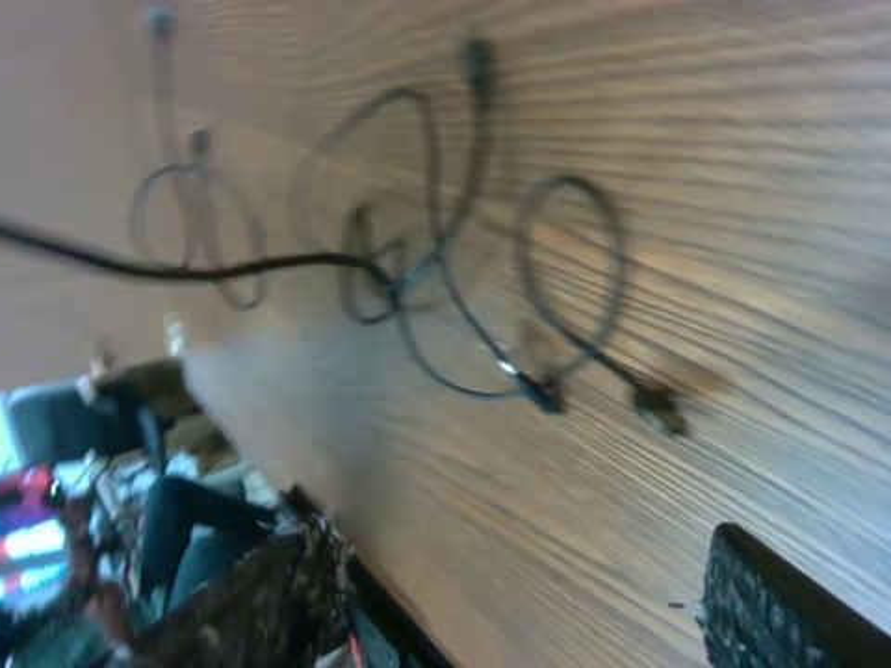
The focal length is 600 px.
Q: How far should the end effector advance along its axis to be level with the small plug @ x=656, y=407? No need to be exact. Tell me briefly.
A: 0.15 meters in the pointing direction.
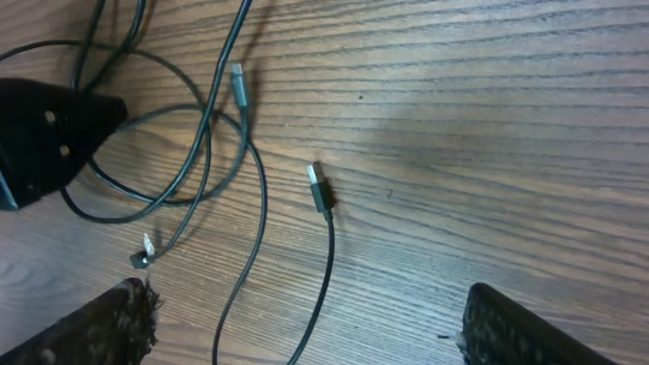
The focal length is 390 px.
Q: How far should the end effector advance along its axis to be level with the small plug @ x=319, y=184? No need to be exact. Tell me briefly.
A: 0.15 meters in the pointing direction.
